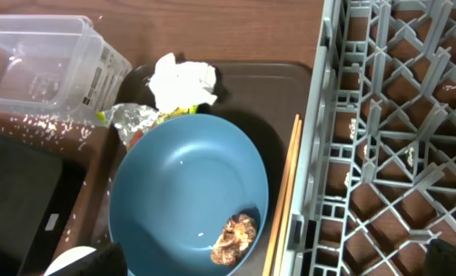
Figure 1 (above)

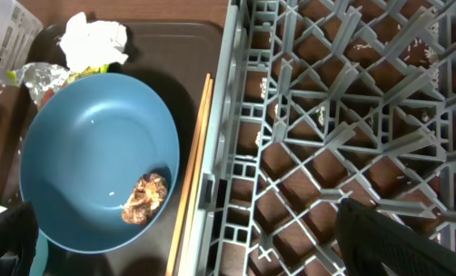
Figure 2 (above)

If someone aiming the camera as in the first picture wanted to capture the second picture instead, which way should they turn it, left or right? right
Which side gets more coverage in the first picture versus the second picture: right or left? left
